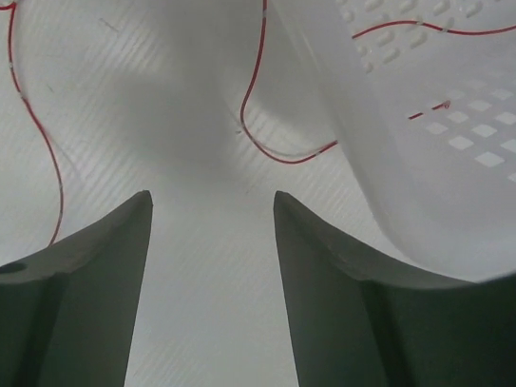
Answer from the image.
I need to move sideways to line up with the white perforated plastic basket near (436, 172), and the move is 0.090m to the right.
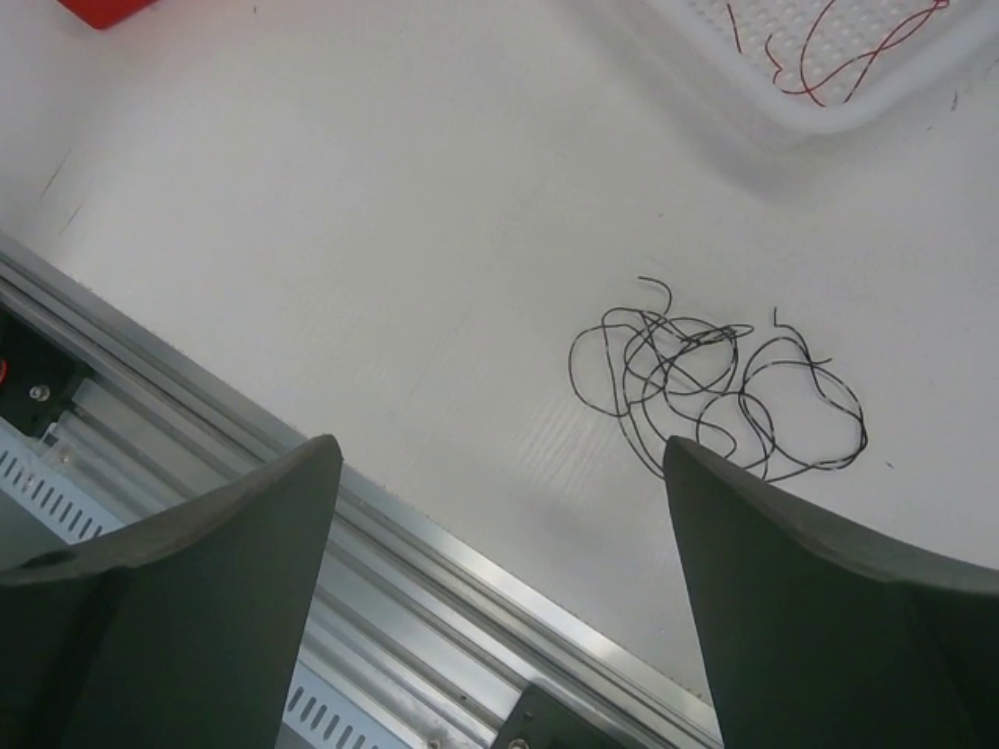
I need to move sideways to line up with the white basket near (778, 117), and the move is 0.143m to the right.
